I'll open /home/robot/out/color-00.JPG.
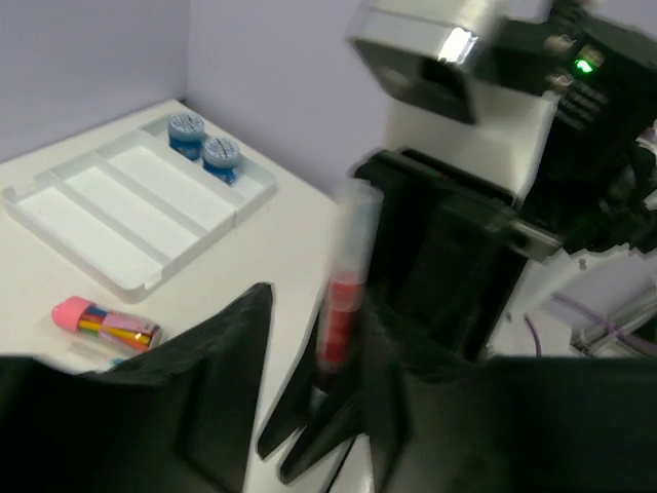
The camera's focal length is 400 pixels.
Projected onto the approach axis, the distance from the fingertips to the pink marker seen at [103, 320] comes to 16.1 cm.
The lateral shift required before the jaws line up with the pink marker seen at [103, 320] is 27.3 cm left.
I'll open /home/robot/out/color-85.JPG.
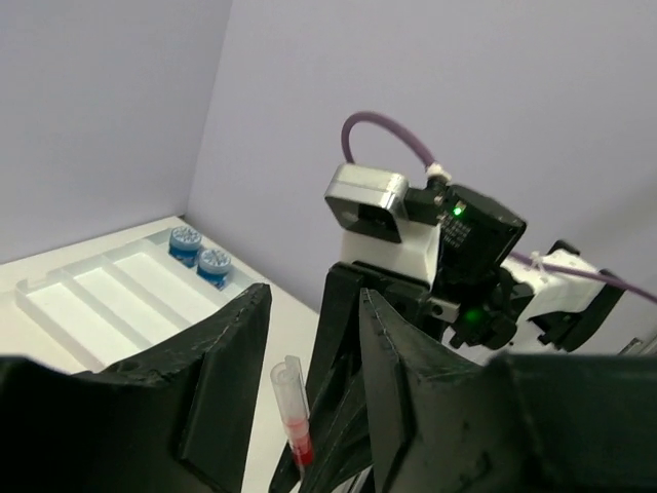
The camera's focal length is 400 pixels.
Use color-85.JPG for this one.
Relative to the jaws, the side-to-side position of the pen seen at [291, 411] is 0.9 cm left.
